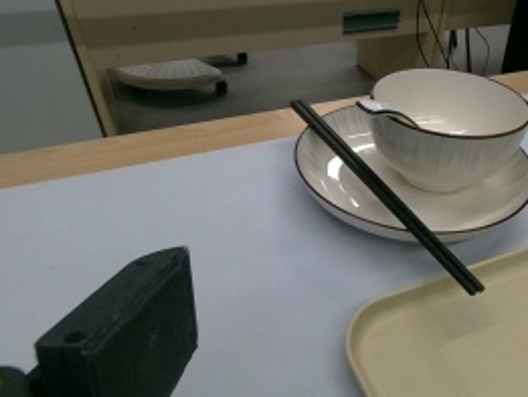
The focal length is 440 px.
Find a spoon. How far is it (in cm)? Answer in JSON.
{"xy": [379, 108], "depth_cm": 26.8}
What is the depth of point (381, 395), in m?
0.220
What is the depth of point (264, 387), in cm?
22.5
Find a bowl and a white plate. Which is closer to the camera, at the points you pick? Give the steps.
Bowl: pixel (470, 114), depth ≈ 35.6 cm
White plate: pixel (460, 213), depth ≈ 32.4 cm
Comparison: 32.4 < 35.6
Closer: white plate
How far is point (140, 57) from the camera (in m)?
1.251
